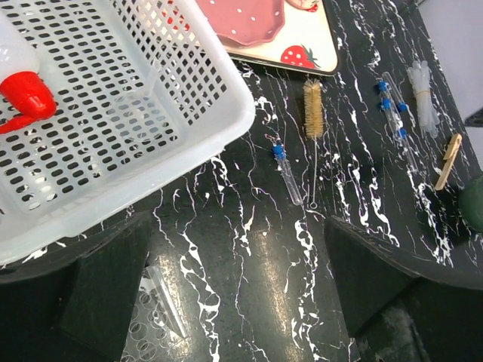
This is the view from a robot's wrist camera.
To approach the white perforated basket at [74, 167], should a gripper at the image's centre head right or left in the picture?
left
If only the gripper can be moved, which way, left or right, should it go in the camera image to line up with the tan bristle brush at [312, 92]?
right
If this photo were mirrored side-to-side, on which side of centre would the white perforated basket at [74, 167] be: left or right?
right
